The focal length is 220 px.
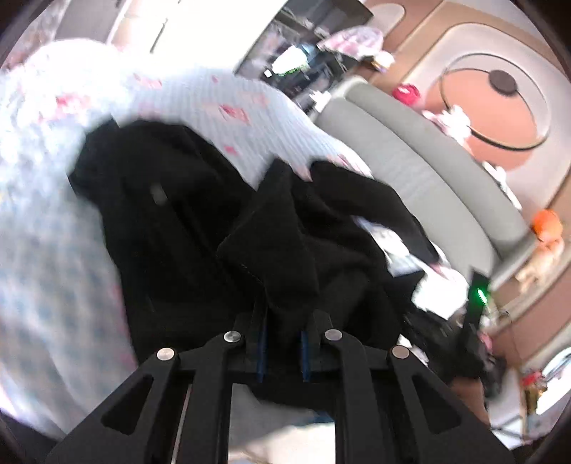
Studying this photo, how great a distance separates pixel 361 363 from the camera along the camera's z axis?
61mm

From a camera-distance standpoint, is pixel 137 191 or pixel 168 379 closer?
pixel 168 379

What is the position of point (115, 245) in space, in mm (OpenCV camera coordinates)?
(-176, 7, 183)

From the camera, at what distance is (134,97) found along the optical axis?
403 mm

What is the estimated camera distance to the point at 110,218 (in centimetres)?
18.4

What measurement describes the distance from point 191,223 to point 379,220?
1.230 ft

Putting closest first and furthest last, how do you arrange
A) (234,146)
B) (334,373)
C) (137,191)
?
1. (334,373)
2. (137,191)
3. (234,146)

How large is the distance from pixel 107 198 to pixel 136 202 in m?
0.044

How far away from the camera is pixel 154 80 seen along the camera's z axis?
50.3cm

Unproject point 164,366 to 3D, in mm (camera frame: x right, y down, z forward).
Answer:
(-42, 46, 60)

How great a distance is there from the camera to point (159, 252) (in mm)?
189

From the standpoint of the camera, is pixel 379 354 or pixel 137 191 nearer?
pixel 379 354

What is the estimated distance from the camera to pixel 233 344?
79 millimetres

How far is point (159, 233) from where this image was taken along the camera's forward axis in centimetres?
19.3

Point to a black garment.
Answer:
[200,221]

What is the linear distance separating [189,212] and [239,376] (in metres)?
0.186

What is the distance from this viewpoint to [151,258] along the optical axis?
186mm

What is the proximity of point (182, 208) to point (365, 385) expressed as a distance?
0.727ft
